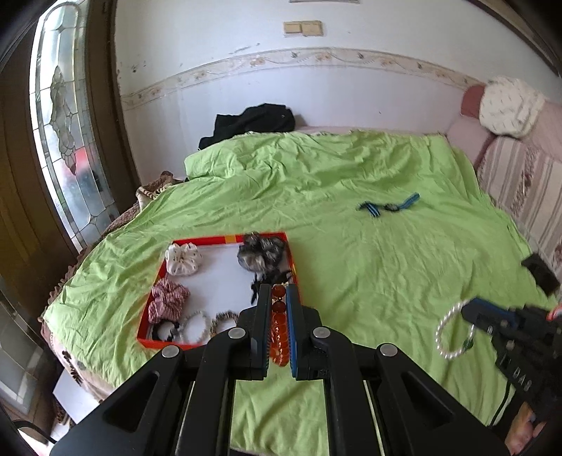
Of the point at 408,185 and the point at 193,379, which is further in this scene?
the point at 408,185

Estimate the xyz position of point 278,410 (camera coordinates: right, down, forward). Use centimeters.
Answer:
(-0.1, 21.6, 20.2)

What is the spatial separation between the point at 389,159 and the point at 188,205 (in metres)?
0.684

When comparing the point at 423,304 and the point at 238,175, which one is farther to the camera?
the point at 238,175

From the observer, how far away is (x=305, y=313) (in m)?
0.095

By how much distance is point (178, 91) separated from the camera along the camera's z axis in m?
0.854

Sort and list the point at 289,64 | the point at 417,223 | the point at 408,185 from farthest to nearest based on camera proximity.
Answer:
the point at 289,64
the point at 408,185
the point at 417,223

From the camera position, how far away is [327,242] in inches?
18.86

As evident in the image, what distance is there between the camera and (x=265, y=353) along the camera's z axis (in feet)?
0.239

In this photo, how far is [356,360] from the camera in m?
0.062

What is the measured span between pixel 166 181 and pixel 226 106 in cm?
45.8

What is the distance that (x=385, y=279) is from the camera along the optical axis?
37.4cm

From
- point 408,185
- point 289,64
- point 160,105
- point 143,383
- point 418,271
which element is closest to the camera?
point 143,383

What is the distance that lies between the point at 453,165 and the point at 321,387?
2.514 ft

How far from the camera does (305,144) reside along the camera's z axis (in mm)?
693

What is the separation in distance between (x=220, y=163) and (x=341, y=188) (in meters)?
0.443

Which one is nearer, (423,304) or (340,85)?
(423,304)

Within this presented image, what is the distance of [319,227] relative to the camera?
52.4 cm

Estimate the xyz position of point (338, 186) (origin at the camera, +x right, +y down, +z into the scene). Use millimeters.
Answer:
(190, -158, 670)

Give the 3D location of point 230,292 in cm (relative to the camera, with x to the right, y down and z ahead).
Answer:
(-8.7, 10.2, 36.6)

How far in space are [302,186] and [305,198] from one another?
2.32 inches

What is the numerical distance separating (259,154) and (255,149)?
27 millimetres

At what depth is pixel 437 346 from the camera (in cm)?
23.1
